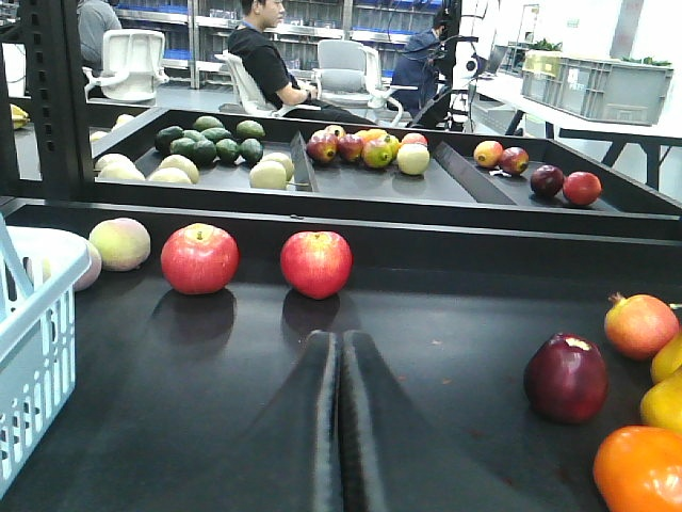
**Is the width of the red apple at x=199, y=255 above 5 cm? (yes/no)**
yes

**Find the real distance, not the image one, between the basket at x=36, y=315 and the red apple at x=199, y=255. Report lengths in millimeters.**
around 299 mm

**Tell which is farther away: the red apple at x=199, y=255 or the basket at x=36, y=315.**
the red apple

